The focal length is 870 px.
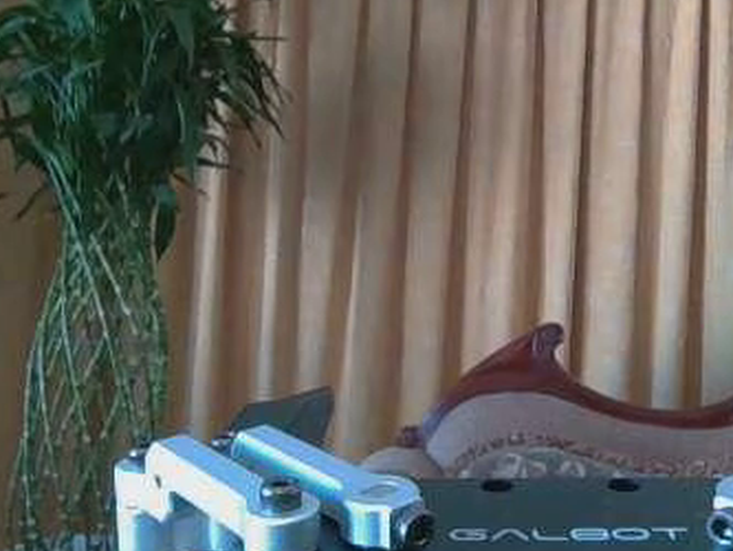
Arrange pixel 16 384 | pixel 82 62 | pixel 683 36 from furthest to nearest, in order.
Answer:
pixel 16 384
pixel 683 36
pixel 82 62

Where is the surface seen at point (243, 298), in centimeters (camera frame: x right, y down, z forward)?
(-36.6, 6.5, 273.9)

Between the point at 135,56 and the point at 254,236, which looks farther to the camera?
the point at 254,236

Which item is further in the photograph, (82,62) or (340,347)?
(340,347)

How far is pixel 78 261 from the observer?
202.9 cm

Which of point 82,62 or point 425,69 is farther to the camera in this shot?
point 425,69

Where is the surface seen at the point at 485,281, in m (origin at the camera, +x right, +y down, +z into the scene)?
(0.358, 0.016, 2.590)

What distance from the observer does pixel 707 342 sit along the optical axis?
2.450 metres

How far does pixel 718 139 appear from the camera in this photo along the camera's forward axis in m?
2.415

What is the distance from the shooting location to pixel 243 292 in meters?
2.739

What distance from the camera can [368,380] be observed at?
268.8 cm

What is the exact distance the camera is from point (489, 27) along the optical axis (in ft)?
8.406

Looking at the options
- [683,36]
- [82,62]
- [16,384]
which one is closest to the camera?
[82,62]

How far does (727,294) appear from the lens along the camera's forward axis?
2.417 m

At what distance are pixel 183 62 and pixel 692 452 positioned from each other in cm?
140.7

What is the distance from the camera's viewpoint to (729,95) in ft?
7.891

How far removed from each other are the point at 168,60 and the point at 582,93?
119.8cm

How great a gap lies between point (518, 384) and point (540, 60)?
3.465 ft

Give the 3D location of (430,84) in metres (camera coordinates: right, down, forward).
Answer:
(0.194, -0.579, 2.604)

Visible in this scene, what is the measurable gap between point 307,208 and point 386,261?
0.954ft

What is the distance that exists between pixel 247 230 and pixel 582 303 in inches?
40.90

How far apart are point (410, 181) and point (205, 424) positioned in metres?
0.923

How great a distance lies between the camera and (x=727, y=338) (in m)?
2.424
